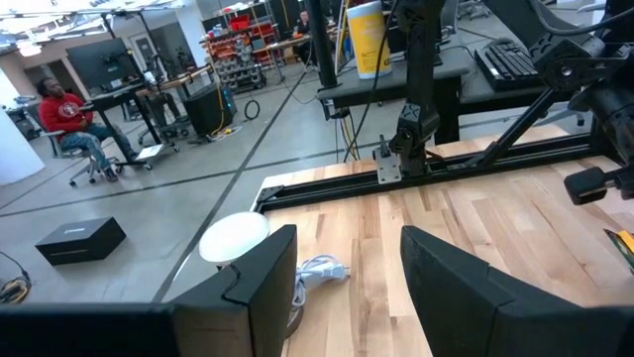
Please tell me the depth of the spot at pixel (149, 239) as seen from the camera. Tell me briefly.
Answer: 2.54 m.
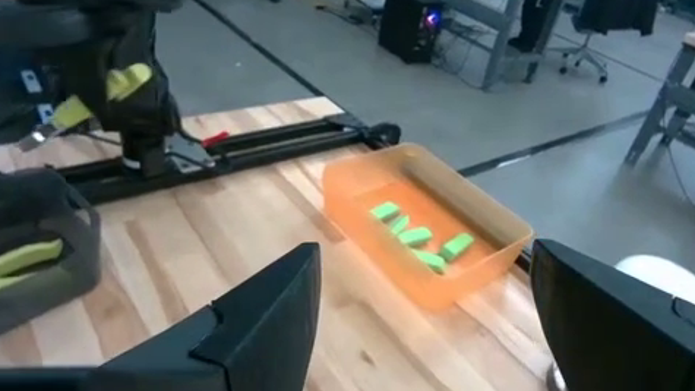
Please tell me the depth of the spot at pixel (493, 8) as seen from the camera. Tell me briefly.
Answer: 3.58 m.
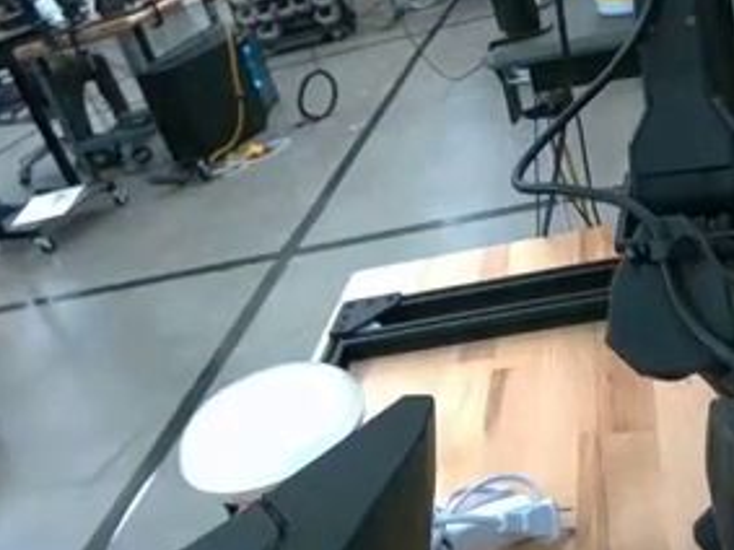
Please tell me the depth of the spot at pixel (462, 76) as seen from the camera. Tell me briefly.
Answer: 4.68 m.
